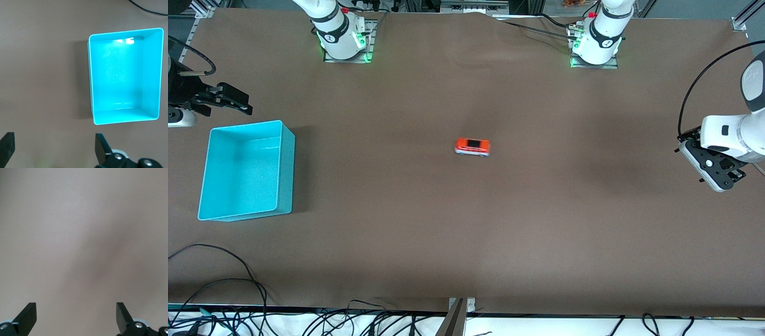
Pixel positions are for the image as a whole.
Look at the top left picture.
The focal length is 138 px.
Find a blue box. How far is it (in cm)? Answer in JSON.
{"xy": [125, 76], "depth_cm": 57.1}
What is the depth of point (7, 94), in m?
0.592
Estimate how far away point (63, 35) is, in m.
0.539
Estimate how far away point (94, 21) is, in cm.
52.8
